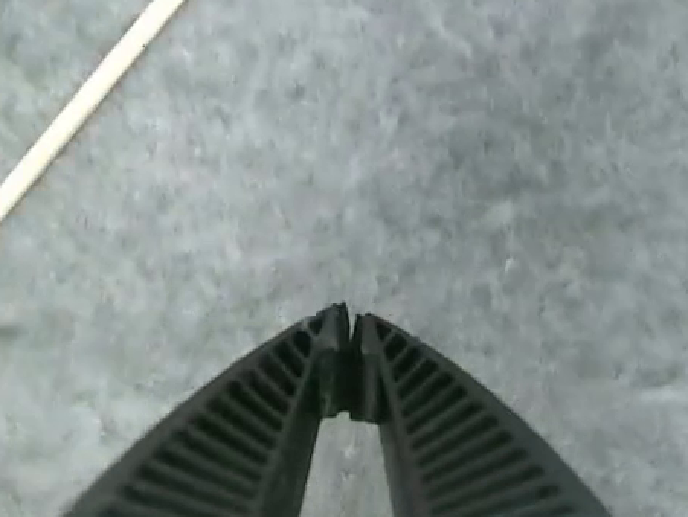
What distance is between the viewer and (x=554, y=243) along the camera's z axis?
201 mm

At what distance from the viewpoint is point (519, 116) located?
0.200 meters

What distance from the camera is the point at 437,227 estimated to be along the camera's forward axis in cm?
20.3

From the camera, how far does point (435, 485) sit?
88 mm

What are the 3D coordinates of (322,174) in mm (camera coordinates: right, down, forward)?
(-6, -25, 206)

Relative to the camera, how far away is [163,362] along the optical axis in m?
0.211

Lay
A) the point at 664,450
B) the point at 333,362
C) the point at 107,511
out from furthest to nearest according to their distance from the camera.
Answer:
the point at 664,450
the point at 333,362
the point at 107,511

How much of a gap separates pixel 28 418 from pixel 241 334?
2.62 inches

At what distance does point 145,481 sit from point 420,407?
39 mm

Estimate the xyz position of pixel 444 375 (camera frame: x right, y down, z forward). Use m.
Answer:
(0.016, 0.019, 0.109)

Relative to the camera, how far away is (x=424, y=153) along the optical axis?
0.203 m

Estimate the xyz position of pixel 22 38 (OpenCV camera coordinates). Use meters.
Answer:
(-0.095, -0.065, 0.211)

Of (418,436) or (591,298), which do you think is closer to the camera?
(418,436)

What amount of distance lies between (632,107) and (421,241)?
0.245 ft

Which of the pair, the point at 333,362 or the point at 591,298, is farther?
the point at 591,298

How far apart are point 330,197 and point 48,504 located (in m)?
0.122

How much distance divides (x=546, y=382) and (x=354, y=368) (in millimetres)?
100

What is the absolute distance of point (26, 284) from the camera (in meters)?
0.214

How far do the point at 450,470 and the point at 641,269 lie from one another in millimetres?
134

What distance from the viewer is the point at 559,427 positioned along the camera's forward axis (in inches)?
7.97

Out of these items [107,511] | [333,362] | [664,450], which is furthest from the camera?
[664,450]

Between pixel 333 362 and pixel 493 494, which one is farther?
pixel 333 362

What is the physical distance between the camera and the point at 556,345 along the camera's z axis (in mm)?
202
